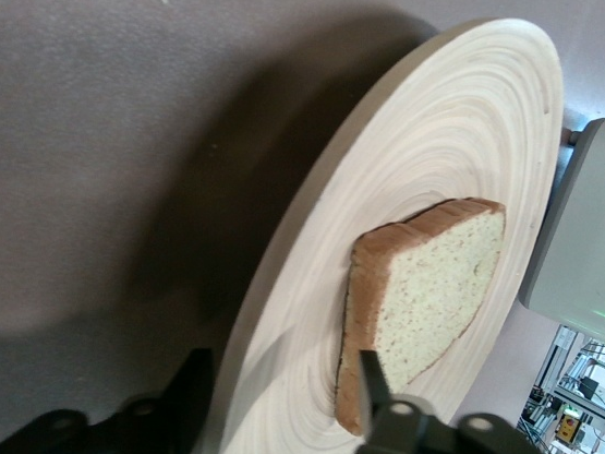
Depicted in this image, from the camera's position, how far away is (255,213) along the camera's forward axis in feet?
0.523

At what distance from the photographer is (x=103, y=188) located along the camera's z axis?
0.377 feet

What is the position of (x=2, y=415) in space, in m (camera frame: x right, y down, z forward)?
(-0.082, 0.051, 0.116)

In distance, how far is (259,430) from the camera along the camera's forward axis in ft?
0.546

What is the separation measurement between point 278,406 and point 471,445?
95 mm

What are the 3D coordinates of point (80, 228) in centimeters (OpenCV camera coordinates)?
(-6.0, 0.0, 11.4)

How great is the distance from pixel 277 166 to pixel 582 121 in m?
0.484

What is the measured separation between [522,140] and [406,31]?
4.60 inches

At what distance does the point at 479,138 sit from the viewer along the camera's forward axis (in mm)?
227

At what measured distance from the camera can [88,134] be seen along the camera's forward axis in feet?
0.353

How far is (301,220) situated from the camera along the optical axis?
121mm

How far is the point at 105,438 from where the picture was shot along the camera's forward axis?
10.9 centimetres

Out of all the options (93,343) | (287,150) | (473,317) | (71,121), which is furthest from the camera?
(473,317)

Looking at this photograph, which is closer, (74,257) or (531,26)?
(74,257)

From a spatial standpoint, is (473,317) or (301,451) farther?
(473,317)

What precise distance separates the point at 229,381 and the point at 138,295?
4.0 centimetres

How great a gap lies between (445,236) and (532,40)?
0.316 ft

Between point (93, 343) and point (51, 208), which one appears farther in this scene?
point (93, 343)

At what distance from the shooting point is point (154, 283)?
13.8 centimetres

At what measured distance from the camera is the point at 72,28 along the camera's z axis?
9.7cm

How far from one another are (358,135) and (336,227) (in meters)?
0.050

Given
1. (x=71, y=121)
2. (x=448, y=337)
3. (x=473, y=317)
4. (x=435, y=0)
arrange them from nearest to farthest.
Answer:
1. (x=71, y=121)
2. (x=435, y=0)
3. (x=448, y=337)
4. (x=473, y=317)

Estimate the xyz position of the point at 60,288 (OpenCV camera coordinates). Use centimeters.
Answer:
(-6.6, 1.7, 11.5)
